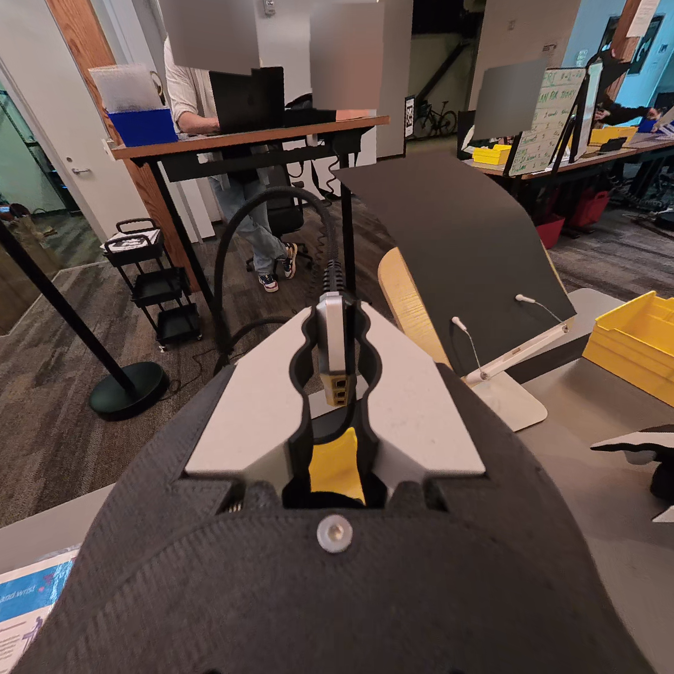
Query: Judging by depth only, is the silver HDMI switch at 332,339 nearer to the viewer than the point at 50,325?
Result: yes
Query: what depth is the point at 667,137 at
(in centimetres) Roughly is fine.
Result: I'd say 248 cm.
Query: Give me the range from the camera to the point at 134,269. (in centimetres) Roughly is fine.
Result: The depth is 306 cm.
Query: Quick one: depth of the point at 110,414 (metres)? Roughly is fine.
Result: I'd say 1.45 m.
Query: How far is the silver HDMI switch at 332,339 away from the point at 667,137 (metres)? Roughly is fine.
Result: I get 4.12 m.
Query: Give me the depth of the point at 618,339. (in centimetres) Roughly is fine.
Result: 56 cm or so.
